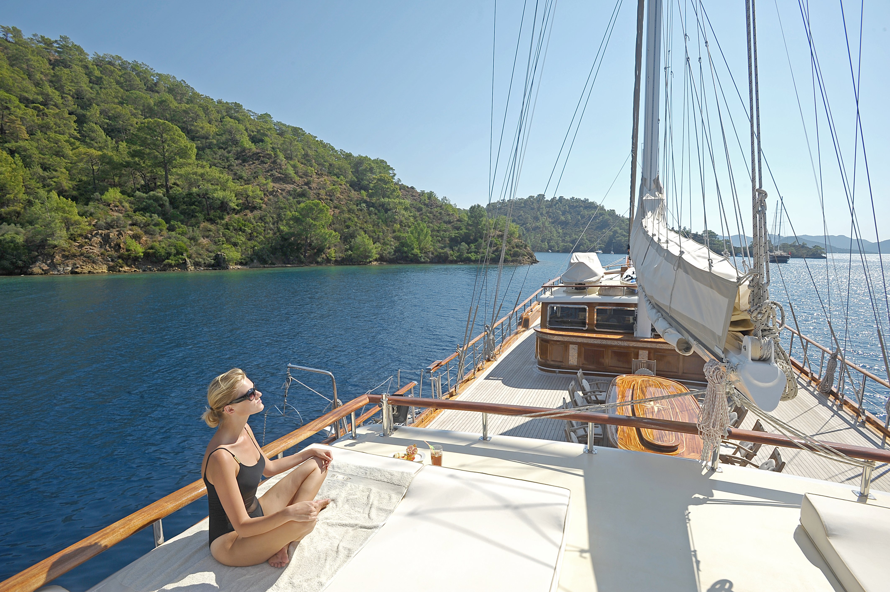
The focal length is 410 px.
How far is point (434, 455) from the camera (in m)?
3.18
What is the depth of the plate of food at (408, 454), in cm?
326.6
